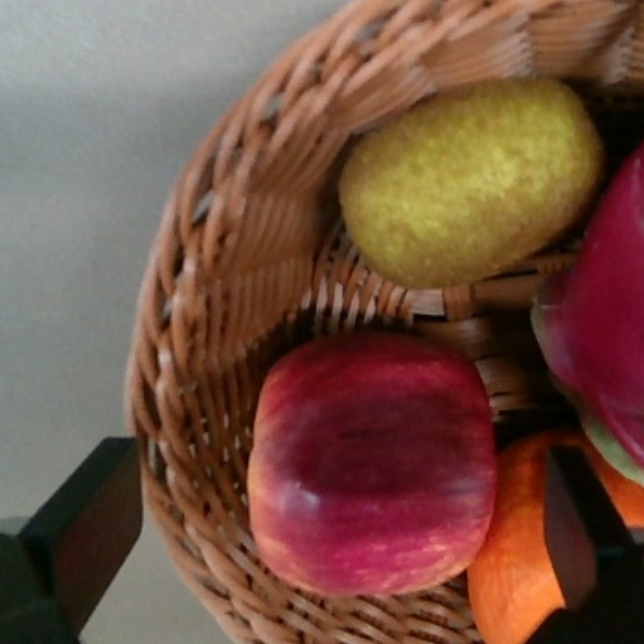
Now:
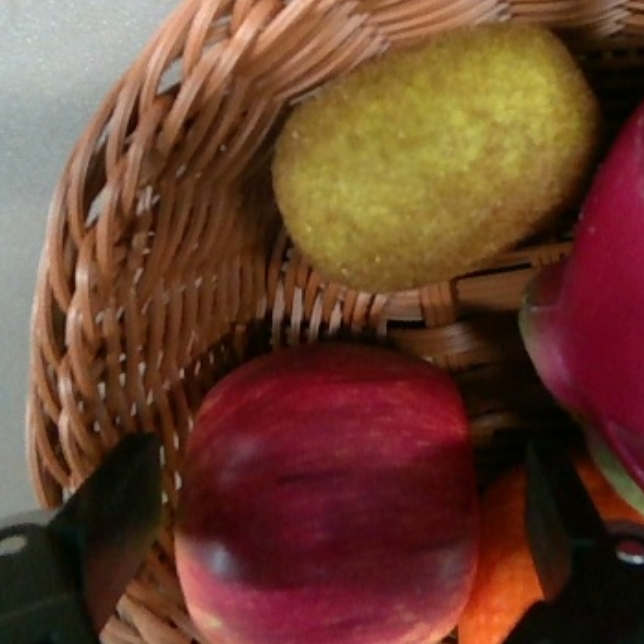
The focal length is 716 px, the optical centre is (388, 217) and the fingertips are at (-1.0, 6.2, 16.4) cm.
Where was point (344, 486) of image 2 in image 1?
[393, 442]
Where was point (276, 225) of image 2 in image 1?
[326, 230]
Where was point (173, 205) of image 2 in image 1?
[258, 212]
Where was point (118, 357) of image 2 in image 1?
[203, 335]
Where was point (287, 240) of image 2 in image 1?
[336, 243]
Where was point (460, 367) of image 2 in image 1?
[474, 355]
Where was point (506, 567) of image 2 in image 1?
[515, 516]
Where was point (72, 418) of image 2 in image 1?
[168, 383]
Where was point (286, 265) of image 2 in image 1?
[330, 264]
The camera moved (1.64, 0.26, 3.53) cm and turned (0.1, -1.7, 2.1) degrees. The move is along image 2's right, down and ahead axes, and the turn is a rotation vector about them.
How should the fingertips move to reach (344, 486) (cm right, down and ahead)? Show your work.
In image 1: (393, 442)
Lens distortion: small
Without the rotation = (393, 442) rotated by (-0.1, 1.7, -2.1) degrees = (423, 443)
Shift in x = 423 - 344 = 79 px
Pixels from centre = 423 - 388 = 35 px
Depth = (focal length × move right - pixels from centre × move ahead) / shift = (716 × 1.64 - 35 × 3.53) / 79 = (1174.24 - 123.55) / 79 = 1050.69 / 79 = 13.3 cm
Right of the camera = (x - centre x) × depth / focal length = (344 - 388) × 13.3 / 716 = -0.8 cm
Down from the camera = (y - centre y) × depth / focal length = (486 - 217) × 13.3 / 716 = 5.0 cm
From the fingertips = (right, down, depth) - fingertips = (-0.8, 5.0, 13.3) - (-1.0, 6.2, 16.4) = (0.2, -1.2, -3.1) cm
Would the fingertips close on that exact spot? maybe
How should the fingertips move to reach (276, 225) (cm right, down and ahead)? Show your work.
In image 1: (326, 230)
Lens distortion: small
Without the rotation = (326, 230) rotated by (-0.1, 1.7, -2.1) degrees = (348, 233)
Shift in x = 348 - 276 = 72 px
Pixels from centre = 348 - 388 = -40 px
Depth = (focal length × move right - pixels from centre × move ahead) / shift = (716 × 1.64 - (-40) × 3.53) / 72 = (1174.24 - (-141.2)) / 72 = 1315.44 / 72 = 18.3 cm
Right of the camera = (x - centre x) × depth / focal length = (276 - 388) × 18.3 / 716 = -2.9 cm
Down from the camera = (y - centre y) × depth / focal length = (225 - 217) × 18.3 / 716 = 0.2 cm
From the fingertips = (right, down, depth) - fingertips = (-2.9, 0.2, 18.3) - (-1.0, 6.2, 16.4) = (-1.9, -6.0, 1.9) cm
Would the fingertips close on that exact spot? no
